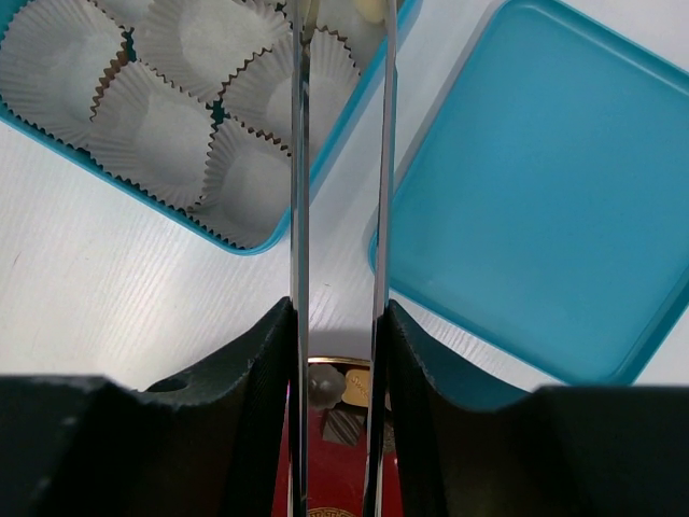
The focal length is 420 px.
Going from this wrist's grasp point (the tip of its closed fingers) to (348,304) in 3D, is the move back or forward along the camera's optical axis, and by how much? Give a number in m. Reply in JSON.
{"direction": "forward", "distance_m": 0.118}

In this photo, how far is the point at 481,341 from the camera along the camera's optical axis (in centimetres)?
26.8

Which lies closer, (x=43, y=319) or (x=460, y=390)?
(x=460, y=390)

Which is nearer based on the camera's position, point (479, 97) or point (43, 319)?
point (479, 97)

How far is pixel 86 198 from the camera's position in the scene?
26.5 cm

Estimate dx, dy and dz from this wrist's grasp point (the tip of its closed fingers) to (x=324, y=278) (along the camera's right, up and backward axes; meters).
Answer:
(-0.011, 0.005, -0.117)

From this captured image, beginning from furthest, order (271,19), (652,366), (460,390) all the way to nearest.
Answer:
1. (652,366)
2. (271,19)
3. (460,390)

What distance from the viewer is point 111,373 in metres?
0.28

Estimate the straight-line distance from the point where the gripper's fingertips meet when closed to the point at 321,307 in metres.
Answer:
0.12

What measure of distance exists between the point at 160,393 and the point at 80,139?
225 mm

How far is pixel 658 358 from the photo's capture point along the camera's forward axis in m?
0.27

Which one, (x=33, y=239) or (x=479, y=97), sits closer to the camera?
(x=479, y=97)

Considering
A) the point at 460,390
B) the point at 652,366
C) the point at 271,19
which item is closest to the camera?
the point at 460,390

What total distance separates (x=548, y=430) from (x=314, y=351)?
24.5 cm

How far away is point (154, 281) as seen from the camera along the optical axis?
0.887ft

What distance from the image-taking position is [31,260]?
0.891ft

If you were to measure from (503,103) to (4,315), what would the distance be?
346 mm

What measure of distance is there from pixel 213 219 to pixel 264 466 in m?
0.18

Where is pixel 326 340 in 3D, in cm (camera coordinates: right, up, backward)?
(-1.2, -5.3, -27.1)

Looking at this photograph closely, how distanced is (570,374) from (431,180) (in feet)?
0.50

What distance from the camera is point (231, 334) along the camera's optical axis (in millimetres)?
273

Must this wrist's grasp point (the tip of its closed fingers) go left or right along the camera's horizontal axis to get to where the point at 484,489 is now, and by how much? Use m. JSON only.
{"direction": "right", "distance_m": 0.019}

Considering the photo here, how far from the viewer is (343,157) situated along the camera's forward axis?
0.26 metres

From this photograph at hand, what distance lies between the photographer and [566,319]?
26.4 centimetres

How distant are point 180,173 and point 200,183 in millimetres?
14

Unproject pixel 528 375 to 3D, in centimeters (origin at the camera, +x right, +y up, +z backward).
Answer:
(11.7, -7.6, -27.0)

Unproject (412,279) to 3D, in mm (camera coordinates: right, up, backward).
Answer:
(42, -13, -264)
